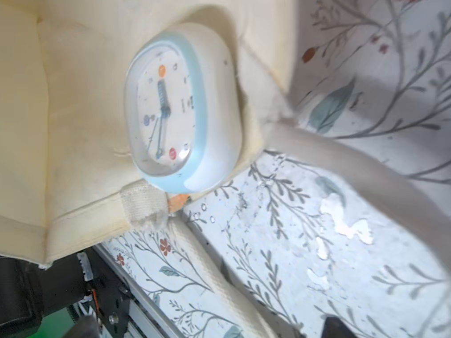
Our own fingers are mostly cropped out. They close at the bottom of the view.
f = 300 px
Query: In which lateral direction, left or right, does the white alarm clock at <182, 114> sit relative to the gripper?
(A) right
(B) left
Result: B
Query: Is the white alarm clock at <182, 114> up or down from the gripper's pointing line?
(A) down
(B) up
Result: B
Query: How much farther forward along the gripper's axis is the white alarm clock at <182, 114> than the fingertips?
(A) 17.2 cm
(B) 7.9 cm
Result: B
